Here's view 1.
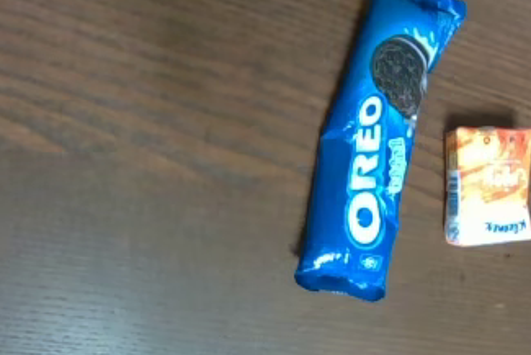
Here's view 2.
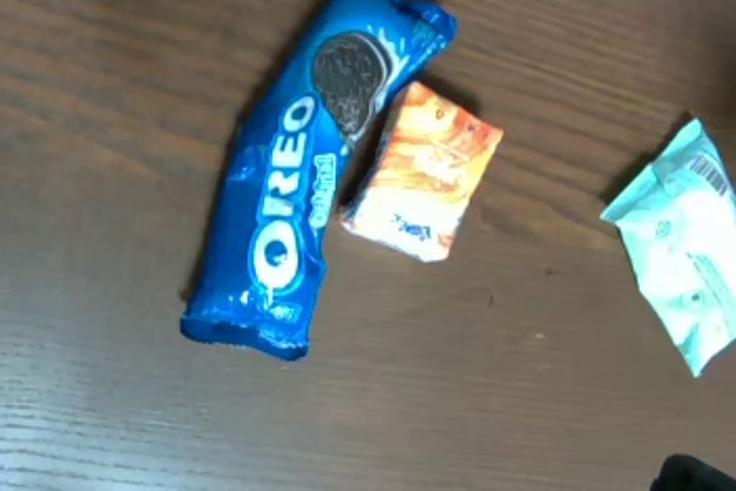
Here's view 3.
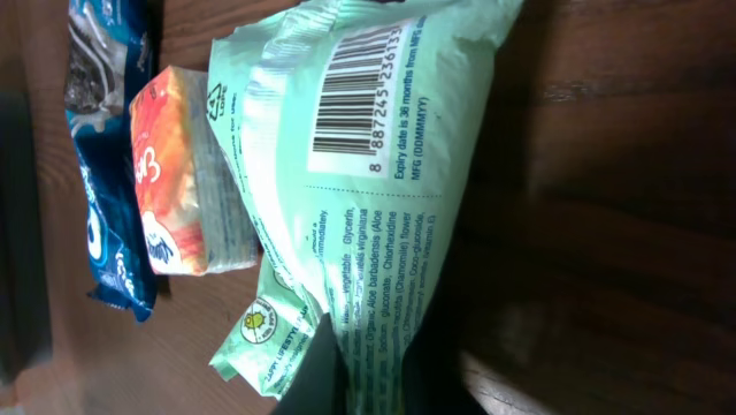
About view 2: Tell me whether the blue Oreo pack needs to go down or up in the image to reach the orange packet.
down
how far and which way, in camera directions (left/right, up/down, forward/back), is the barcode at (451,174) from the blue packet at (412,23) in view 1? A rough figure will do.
3 cm to the right; 8 cm down; 3 cm forward
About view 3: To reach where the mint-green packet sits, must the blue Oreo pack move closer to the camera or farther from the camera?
closer
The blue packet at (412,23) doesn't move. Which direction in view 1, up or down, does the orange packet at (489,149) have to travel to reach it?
up
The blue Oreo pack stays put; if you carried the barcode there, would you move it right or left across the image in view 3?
left
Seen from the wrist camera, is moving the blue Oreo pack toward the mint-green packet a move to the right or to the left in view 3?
right
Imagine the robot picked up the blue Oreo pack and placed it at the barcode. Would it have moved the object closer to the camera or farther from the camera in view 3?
closer
